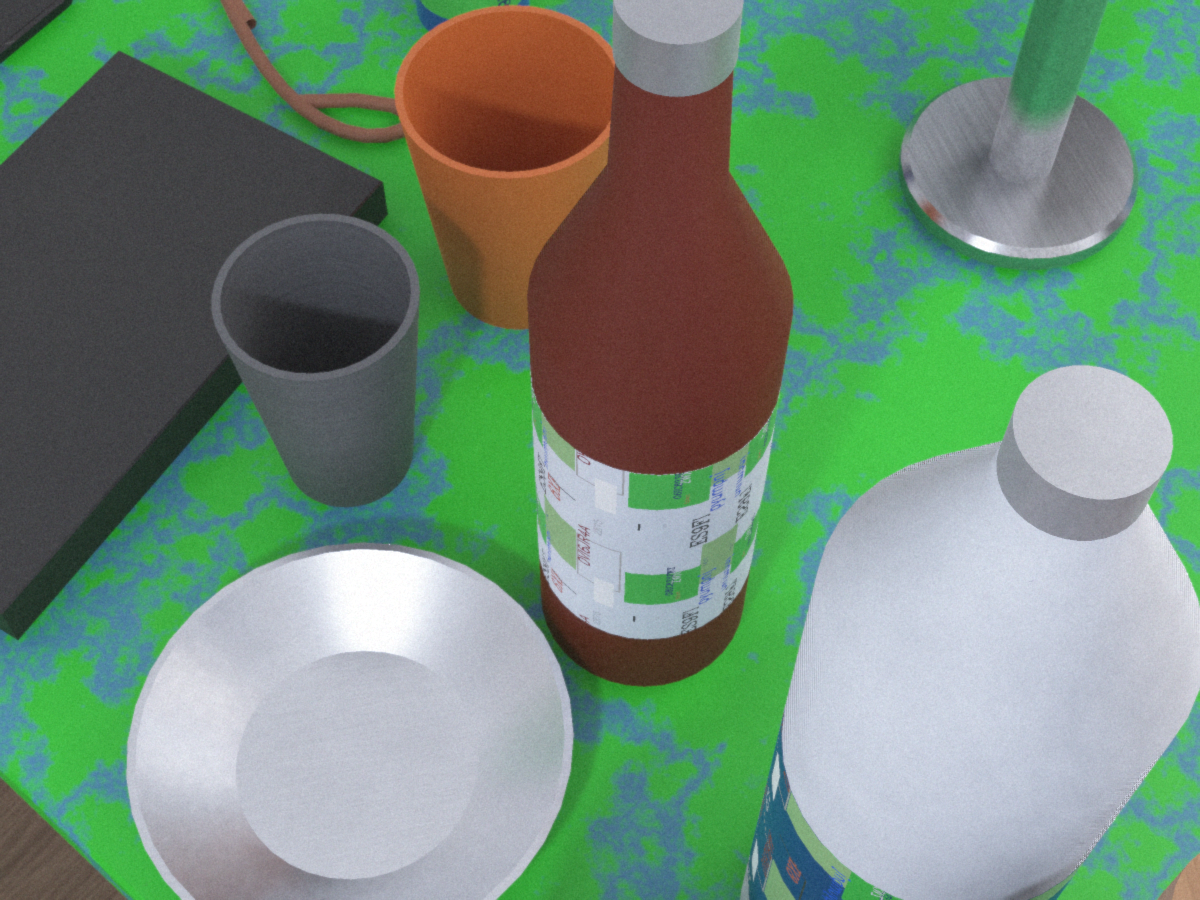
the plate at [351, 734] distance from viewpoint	631 millimeters
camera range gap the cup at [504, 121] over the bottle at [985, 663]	348 millimeters
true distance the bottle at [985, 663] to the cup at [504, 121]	407 millimeters
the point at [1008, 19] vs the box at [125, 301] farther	the point at [1008, 19]
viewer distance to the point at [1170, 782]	628 millimeters
